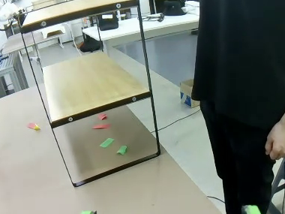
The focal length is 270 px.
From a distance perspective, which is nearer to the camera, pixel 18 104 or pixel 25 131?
pixel 25 131

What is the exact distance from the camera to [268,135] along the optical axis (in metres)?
0.63

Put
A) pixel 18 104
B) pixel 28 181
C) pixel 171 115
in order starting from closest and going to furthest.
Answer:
1. pixel 28 181
2. pixel 18 104
3. pixel 171 115

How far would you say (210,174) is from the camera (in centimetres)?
172.1

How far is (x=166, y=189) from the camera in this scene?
1.674 ft

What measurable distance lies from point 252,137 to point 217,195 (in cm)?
98.5

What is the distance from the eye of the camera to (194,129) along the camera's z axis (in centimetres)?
223.4

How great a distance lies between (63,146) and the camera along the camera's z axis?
69.9 centimetres

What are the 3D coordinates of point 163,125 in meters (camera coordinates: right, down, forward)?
(0.180, 0.163, 2.358)

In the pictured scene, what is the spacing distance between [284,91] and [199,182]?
3.972ft

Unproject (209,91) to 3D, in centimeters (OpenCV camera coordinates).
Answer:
(19.5, -4.6, 78.3)

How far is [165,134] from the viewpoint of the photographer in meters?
2.24

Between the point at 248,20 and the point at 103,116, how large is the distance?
19.54 inches

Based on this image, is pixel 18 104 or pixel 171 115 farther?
pixel 171 115

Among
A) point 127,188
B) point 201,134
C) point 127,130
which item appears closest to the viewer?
point 127,188

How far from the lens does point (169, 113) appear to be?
2.54 m

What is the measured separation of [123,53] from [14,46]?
2197mm

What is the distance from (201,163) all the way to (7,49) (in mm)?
1957

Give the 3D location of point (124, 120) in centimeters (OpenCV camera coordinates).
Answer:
(-5.1, 3.8, 77.7)

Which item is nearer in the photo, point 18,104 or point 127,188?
point 127,188

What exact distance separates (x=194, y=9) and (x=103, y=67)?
6.402ft

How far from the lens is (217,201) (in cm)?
149.8

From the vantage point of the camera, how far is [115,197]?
51.0 centimetres
